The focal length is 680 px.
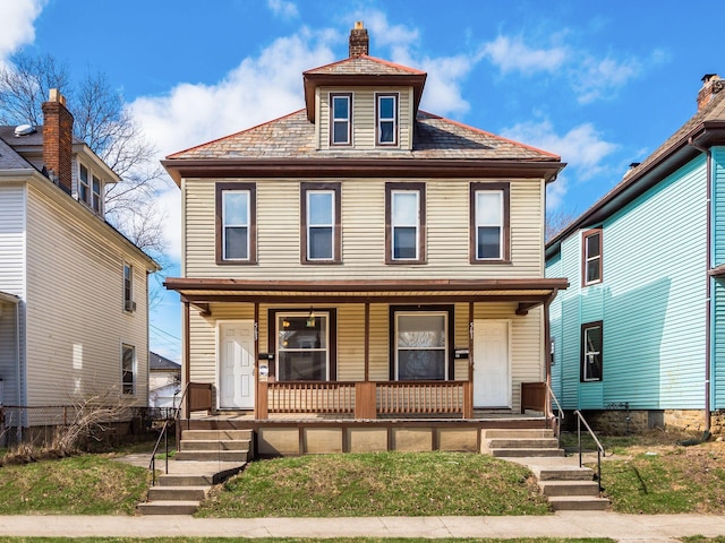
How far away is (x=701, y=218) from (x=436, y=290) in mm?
5792

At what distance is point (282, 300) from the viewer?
13.5 m

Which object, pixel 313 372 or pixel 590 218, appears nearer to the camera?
pixel 313 372

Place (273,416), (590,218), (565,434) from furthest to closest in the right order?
(590,218) > (565,434) > (273,416)

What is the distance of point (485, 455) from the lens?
12.0m

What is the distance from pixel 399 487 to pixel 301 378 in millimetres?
5077

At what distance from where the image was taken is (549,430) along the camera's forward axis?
1257 cm

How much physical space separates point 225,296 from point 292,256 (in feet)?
7.24

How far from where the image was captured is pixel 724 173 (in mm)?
13469

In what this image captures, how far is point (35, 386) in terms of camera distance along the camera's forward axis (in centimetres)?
1466

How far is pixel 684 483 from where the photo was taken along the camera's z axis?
10.2 m

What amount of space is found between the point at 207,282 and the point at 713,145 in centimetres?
1025

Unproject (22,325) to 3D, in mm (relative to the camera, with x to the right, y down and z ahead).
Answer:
(-7178, 1135, 14289)

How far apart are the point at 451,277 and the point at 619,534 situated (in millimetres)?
7168

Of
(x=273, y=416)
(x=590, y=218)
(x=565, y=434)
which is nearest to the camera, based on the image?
(x=273, y=416)

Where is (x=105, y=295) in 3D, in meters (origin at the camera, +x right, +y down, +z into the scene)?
(-7.39, 0.70, 19.52)

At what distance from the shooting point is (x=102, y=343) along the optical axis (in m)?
19.1

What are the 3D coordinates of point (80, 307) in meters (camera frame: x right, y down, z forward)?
(-7.30, 0.92, 17.56)

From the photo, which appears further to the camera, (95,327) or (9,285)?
(95,327)

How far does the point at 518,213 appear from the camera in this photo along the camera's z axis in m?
15.0

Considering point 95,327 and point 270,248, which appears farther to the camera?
point 95,327

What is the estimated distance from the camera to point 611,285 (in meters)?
18.2

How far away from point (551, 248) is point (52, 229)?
15.1 metres
